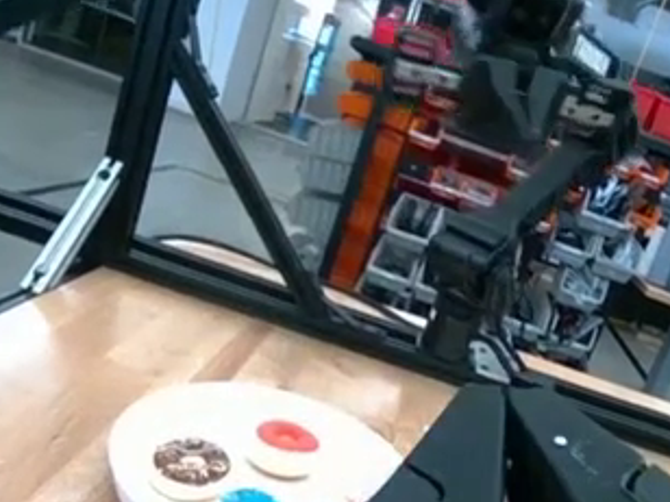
| point [481, 268] camera depth | 67 centimetres |
| nearest to cam (point [649, 235]|point [199, 118]) | point [199, 118] |
| distance from point [199, 118] to point [451, 257] | 27 centimetres |
| distance from camera to point [451, 257] | 69 centimetres |
| nearest pick (point [329, 185], point [501, 101]) | point [501, 101] |
| lens-to-point [344, 96] distance | 252 centimetres |
